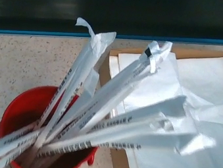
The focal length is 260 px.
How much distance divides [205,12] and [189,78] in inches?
5.36

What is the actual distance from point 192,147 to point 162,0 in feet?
1.036

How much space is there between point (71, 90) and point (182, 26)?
1.148 feet

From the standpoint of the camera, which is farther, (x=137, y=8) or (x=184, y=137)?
(x=137, y=8)

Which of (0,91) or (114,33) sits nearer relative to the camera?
(114,33)

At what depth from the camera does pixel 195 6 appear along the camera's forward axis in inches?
18.27

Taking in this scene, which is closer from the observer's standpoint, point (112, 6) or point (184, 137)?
point (184, 137)

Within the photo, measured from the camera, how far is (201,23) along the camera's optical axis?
50.8 centimetres

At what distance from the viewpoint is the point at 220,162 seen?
0.363 metres

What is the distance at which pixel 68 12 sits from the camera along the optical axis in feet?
1.371

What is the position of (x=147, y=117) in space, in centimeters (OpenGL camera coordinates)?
(2.7, -2.5, -19.8)

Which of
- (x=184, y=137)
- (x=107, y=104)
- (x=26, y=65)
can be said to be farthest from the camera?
(x=26, y=65)

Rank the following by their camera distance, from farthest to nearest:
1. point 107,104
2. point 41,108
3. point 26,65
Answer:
point 26,65 → point 41,108 → point 107,104

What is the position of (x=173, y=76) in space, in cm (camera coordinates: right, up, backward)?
(9.0, 1.0, -39.8)

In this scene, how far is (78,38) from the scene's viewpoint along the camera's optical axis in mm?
447

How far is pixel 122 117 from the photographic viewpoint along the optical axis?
0.220 meters

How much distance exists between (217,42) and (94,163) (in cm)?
36.7

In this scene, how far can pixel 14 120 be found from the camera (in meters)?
0.257

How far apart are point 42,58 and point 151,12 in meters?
0.198

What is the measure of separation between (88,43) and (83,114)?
0.075 m

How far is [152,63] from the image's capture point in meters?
0.205

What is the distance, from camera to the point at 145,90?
38.1cm

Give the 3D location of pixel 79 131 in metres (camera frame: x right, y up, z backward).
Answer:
(-0.031, -0.046, -0.247)
